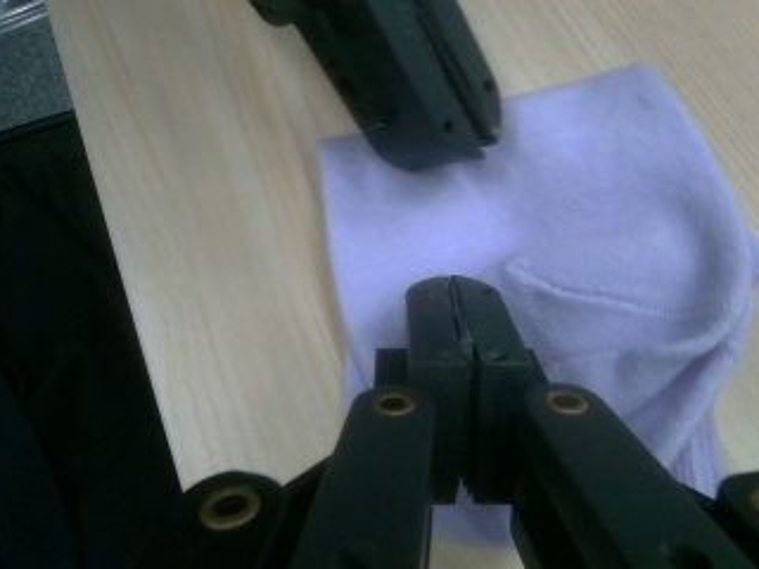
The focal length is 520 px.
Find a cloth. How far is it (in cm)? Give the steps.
Location: (587, 219)
Endpoints: (326, 193), (752, 298)
Apparent size = √((752 - 326)² + (298 - 193)²) = 439 px
Actual size ≈ 10.1 cm
Depth = focal length · actual size / apparent size = 520 · 10.1 / 439 = 12.0 cm
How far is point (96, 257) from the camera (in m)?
0.233
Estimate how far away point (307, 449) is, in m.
0.114
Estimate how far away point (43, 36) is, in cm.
78.5
